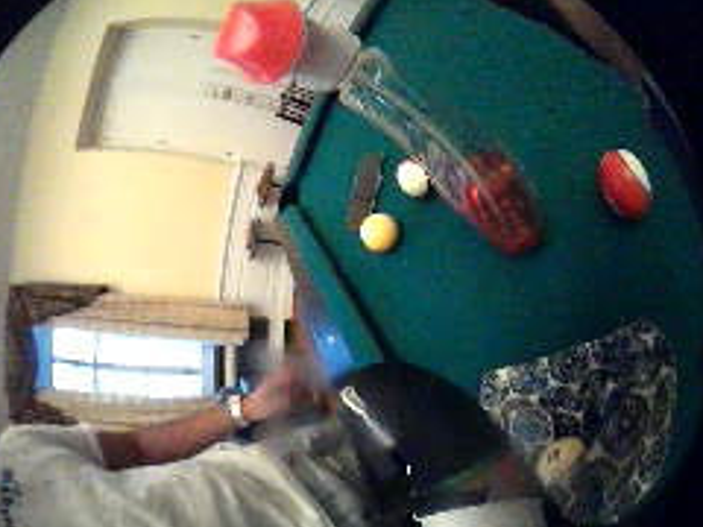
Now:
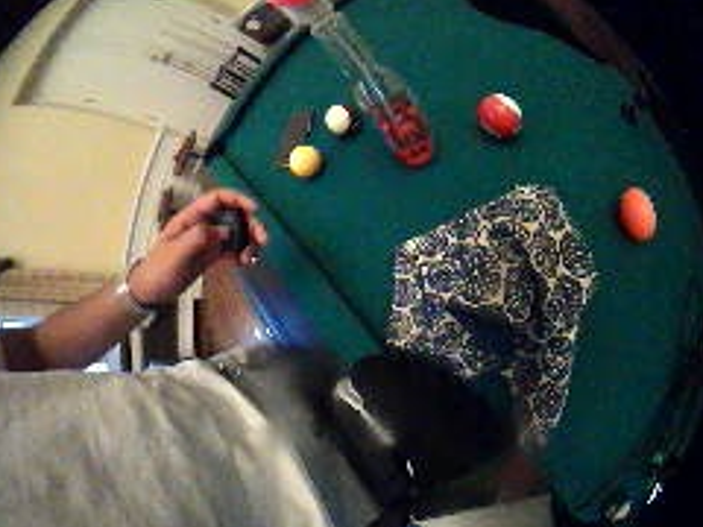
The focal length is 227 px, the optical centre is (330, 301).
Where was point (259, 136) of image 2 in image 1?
[328, 184]
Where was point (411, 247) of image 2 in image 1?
[501, 378]
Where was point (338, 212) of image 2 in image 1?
[419, 301]
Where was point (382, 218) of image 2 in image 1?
[471, 322]
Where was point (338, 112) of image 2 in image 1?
[410, 171]
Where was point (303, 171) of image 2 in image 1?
[376, 246]
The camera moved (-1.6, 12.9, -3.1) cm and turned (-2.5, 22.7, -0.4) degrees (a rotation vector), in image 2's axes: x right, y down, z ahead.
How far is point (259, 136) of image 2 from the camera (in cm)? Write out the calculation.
In image 1: (328, 184)
Lens distortion: too large to triangulate
Estimated depth: about 52.0 cm
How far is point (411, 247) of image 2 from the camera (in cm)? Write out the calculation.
In image 1: (501, 378)
Lens distortion: too large to triangulate
Estimated depth: about 26.1 cm
